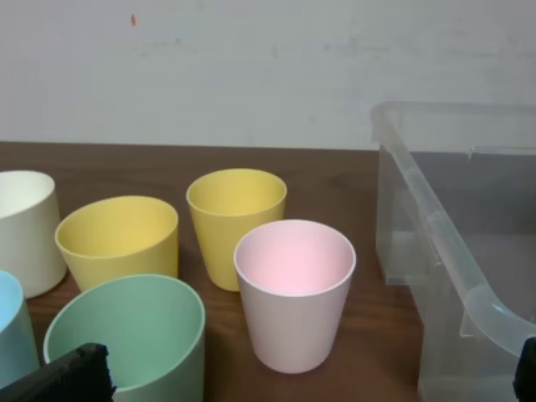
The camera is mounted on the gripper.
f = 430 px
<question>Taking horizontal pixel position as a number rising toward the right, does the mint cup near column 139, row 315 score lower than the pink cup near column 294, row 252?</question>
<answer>Yes</answer>
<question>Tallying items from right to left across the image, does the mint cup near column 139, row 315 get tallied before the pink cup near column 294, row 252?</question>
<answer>No</answer>
